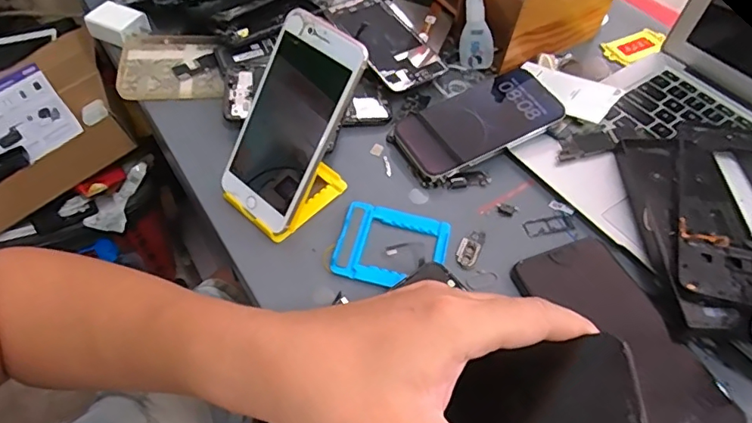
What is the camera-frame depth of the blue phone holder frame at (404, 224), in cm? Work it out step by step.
Opposite edges: (338, 236), (444, 261)
True size parallel to the image plane ≈ 8.5 cm
Apparent size = sqrt((444 - 338)^2 + (261 - 236)^2) = 109 px
Focal length ≈ 510 px
Depth = focal length * true size / apparent size = 510 * 8.5 / 109 = 39.8 cm
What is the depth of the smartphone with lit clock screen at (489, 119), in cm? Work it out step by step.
Opposite edges: (405, 158), (550, 91)
True size parallel to the image plane ≈ 14.3 cm
Apparent size = sqrt((550 - 405)^2 + (158 - 91)^2) = 160 px
Depth = focal length * true size / apparent size = 510 * 14.3 / 160 = 45.6 cm
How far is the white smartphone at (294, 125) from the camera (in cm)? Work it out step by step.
Opposite edges: (333, 26), (247, 218)
True size parallel to the image plane ≈ 15.8 cm
Apparent size = sqrt((333 - 247)^2 + (218 - 26)^2) = 210 px
Depth = focal length * true size / apparent size = 510 * 15.8 / 210 = 38.4 cm
